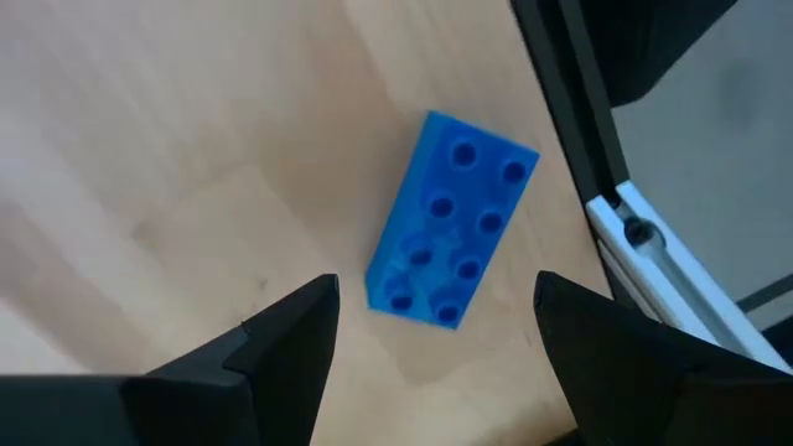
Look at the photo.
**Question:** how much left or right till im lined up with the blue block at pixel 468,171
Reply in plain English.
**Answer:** Maybe 1.1 cm right.

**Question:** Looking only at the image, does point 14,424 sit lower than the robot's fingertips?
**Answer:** Yes.

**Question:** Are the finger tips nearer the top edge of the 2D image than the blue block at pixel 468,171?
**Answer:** No.

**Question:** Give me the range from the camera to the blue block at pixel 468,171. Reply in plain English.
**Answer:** Approximately 12.4 cm.

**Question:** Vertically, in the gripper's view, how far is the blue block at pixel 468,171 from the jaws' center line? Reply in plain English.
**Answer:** Estimate: 2.9 cm up.

